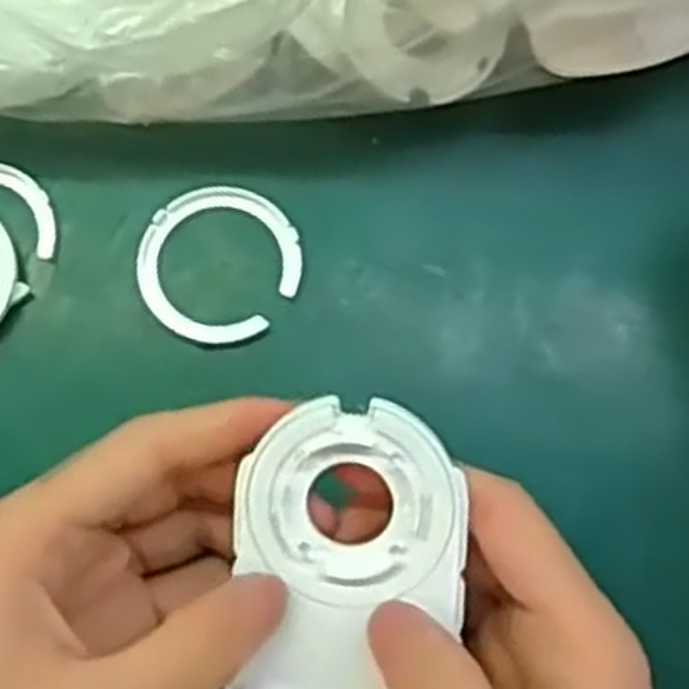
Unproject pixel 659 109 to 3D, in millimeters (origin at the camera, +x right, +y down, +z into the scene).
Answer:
(105, -78, 375)

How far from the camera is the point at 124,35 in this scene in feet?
1.023

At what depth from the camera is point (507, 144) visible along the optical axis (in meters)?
0.374

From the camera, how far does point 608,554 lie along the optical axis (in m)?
0.341

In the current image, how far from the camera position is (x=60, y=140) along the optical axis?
367 mm

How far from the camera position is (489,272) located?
363 millimetres

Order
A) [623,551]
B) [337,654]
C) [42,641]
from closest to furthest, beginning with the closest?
[42,641] → [337,654] → [623,551]

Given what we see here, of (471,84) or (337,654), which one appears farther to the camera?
(471,84)

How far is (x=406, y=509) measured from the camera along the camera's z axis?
279 millimetres

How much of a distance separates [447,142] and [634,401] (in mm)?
102

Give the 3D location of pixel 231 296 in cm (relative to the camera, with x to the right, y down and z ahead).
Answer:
(-3.6, -1.5, 35.4)

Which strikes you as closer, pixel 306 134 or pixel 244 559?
pixel 244 559

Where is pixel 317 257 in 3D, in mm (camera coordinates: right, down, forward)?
(-9, -28, 358)

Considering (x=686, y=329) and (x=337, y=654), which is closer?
(x=337, y=654)

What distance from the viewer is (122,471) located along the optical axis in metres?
0.272

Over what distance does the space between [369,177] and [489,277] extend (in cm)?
5.1

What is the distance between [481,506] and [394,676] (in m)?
0.046

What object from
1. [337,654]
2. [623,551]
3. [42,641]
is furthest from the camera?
[623,551]

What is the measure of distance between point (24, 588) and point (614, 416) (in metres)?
0.182

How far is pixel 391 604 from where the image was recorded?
27.9 cm

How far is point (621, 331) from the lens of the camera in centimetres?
35.6

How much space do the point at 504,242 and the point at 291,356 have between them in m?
0.079

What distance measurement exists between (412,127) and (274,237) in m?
0.060
